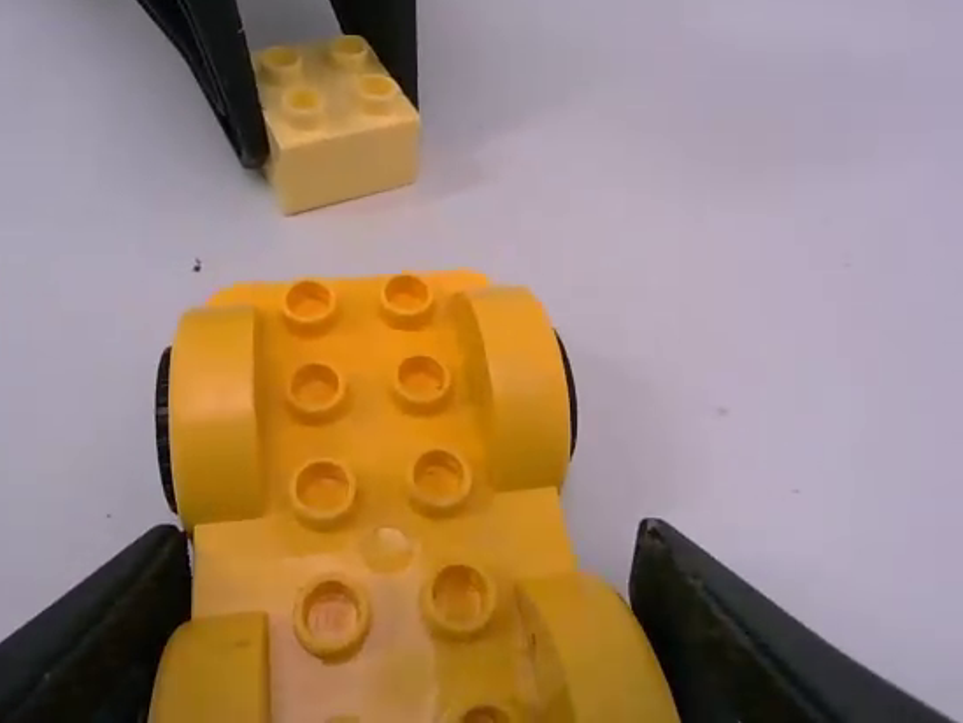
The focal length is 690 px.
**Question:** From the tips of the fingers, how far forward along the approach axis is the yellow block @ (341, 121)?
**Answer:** Roughly 78 mm

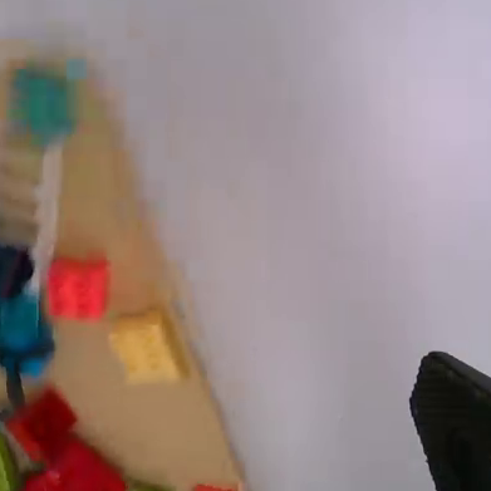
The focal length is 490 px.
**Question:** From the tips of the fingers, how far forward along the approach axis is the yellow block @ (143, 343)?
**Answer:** Roughly 161 mm

